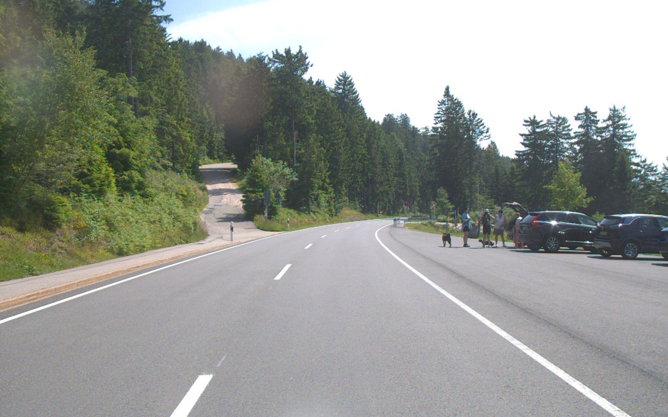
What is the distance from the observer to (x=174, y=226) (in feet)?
109

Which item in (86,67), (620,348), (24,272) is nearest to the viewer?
(620,348)

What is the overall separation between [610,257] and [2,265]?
63.4 ft

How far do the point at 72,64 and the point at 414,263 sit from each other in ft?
40.8

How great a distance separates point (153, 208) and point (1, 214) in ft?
39.8

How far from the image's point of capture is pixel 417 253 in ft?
72.7

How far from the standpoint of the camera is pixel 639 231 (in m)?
22.2

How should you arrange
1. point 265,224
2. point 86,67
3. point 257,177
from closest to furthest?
point 86,67, point 265,224, point 257,177

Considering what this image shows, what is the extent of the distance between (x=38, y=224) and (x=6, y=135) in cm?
324

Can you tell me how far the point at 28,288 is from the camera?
11.7 meters

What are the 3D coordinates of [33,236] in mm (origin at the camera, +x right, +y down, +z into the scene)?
(-8976, 806, 18187)

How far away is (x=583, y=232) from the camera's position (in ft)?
83.1

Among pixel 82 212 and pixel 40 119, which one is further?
pixel 82 212

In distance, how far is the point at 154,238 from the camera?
89.5ft

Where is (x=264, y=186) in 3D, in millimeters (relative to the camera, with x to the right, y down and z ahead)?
(-6736, -2014, 59078)

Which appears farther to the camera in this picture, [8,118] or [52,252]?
[8,118]

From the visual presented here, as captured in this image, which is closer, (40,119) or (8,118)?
(40,119)

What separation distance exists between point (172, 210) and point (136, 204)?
378 cm

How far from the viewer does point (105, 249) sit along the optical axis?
70.9ft

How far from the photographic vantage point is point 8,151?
1846cm

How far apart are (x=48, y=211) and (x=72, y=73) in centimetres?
437

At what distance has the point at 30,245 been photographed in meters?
17.6

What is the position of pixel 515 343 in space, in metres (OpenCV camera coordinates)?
(2.13, 1.51, 7.19)
